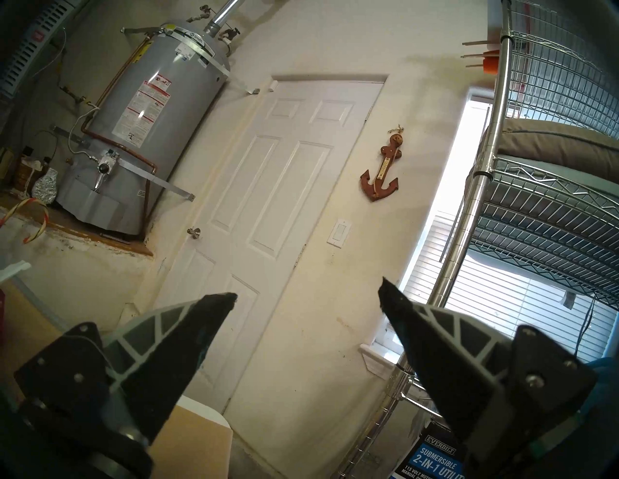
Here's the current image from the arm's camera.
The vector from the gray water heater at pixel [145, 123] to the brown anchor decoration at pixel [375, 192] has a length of 143.4 cm.
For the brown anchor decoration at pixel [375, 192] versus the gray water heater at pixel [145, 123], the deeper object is the gray water heater.
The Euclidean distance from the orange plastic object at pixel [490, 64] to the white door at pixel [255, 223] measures 123.1 cm.
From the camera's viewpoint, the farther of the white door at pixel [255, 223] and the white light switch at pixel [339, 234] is the white door.
